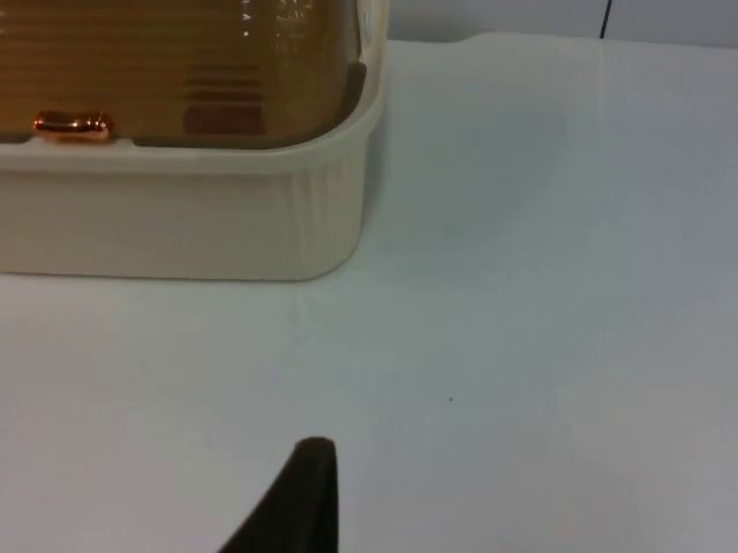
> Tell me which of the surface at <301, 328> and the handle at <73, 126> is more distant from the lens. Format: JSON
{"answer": "surface at <301, 328>"}
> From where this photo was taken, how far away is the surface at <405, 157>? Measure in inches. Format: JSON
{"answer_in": 23.7}
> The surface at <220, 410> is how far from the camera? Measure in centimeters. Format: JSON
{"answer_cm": 43.9}
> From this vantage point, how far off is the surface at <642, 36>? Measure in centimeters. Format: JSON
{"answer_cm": 70.9}
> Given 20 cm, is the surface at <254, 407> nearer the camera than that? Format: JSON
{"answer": false}
